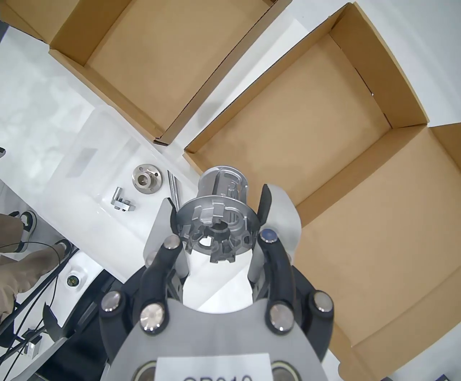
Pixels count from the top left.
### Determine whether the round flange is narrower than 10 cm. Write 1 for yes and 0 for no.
1

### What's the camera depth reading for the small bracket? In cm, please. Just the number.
32.3

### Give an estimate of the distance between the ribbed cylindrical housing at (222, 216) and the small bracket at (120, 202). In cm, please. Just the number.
29.4

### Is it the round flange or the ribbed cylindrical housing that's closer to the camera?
ribbed cylindrical housing

